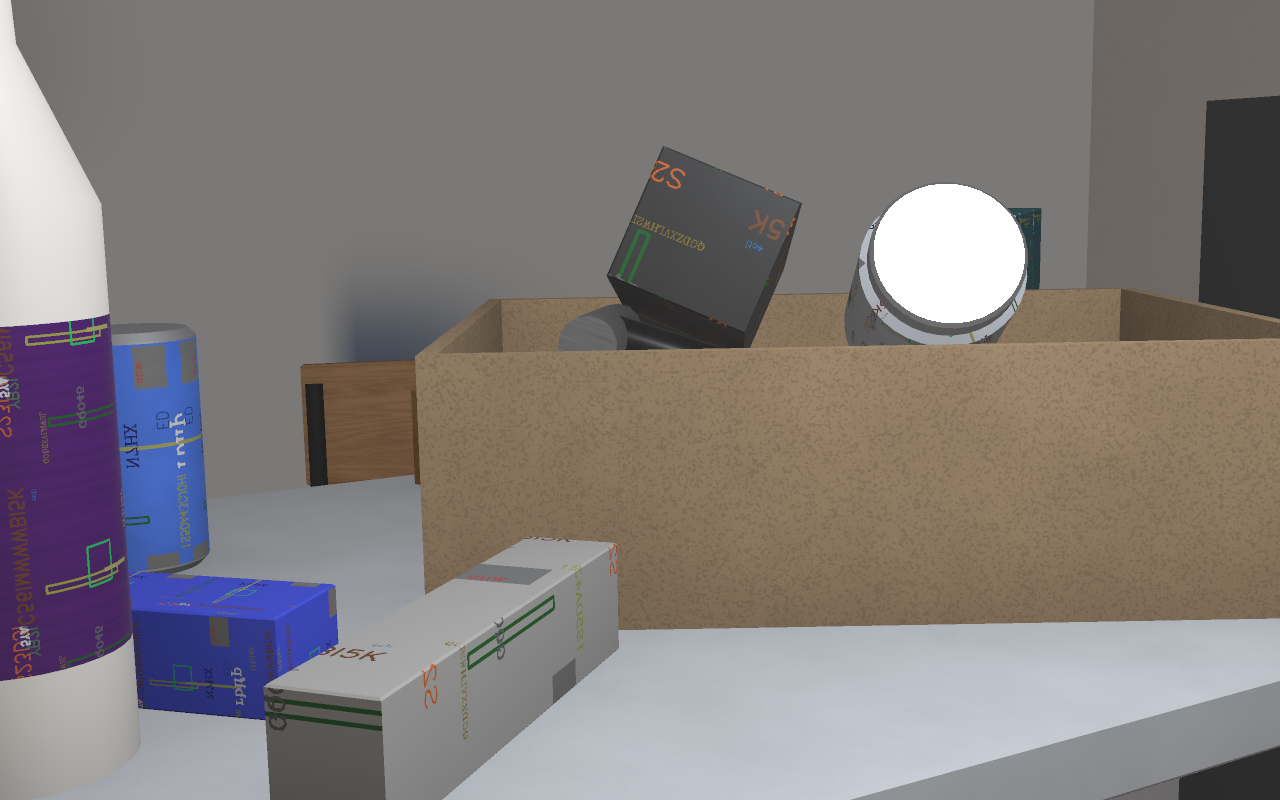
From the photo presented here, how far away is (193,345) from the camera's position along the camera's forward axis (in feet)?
2.365

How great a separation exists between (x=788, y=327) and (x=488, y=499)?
334 millimetres

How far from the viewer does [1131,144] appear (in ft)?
17.654

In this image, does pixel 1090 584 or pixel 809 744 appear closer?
pixel 809 744

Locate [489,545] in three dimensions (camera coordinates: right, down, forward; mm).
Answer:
(-64, 62, 609)

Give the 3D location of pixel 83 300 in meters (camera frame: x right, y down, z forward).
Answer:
(-0.176, -0.032, 0.453)

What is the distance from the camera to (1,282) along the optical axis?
43.0 centimetres

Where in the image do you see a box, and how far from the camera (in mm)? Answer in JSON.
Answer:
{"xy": [444, 677], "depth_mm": 444}

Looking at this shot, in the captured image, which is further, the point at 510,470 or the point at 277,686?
the point at 510,470

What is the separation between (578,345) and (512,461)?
2.73 inches

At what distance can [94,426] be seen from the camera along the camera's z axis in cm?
45.9

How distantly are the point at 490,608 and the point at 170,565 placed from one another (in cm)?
28.5

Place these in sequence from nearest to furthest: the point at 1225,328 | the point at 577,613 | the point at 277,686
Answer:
the point at 277,686, the point at 577,613, the point at 1225,328

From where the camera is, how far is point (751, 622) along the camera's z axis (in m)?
0.614

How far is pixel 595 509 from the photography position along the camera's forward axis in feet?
1.989

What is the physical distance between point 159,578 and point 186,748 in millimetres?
93

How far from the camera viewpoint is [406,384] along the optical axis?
7.589 feet

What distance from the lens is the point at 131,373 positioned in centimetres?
69.2
